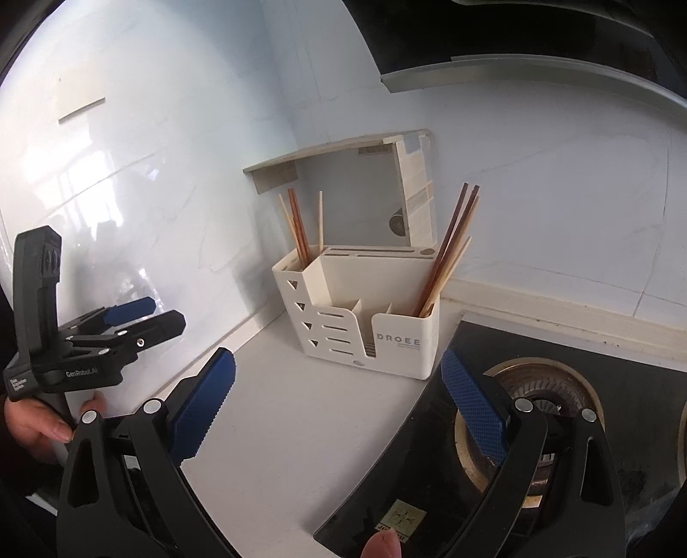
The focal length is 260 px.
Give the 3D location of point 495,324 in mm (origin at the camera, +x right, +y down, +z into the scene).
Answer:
(256, 71, 399)

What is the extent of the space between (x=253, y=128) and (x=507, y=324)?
0.60m

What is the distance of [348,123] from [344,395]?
1.376 feet

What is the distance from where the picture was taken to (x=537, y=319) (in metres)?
0.36

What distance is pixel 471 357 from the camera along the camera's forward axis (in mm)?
353

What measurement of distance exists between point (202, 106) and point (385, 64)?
0.34 meters

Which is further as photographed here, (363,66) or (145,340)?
(363,66)

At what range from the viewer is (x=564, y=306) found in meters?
0.31

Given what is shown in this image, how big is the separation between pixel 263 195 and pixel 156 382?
430 mm

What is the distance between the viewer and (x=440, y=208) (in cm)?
37.1

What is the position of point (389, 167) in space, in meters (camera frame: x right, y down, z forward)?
(0.066, -0.181, 0.378)

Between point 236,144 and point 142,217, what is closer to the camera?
point 142,217

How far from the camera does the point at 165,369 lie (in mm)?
384

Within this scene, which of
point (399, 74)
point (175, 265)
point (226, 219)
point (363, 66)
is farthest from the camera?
point (226, 219)

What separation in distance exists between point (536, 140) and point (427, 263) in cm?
22.0

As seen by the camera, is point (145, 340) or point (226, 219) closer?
point (145, 340)

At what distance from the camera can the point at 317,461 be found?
0.27 meters

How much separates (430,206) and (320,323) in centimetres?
24.3

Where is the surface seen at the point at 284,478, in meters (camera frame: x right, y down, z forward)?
(-0.077, 0.242, 0.254)

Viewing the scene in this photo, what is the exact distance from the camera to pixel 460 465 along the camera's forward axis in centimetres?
22.0

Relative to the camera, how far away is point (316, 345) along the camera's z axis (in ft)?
1.33

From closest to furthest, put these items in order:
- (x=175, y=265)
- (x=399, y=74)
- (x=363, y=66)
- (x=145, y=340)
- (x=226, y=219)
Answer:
(x=145, y=340), (x=399, y=74), (x=363, y=66), (x=175, y=265), (x=226, y=219)

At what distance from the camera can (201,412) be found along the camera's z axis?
7.3cm
